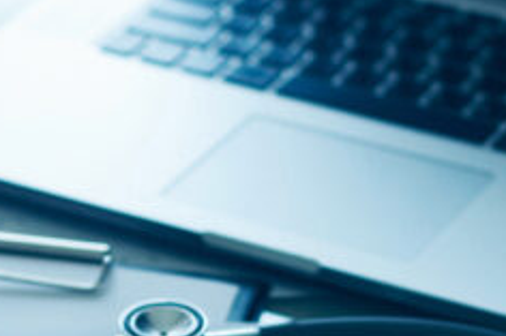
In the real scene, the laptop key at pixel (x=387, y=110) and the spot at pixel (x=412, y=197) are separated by 5.7cm, point to point.
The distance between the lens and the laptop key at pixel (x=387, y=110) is 93.9cm.
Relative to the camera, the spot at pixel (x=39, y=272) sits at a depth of 89.7cm.
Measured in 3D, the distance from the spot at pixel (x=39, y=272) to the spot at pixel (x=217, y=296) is 6.6cm.
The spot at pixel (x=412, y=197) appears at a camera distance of 89.6cm.
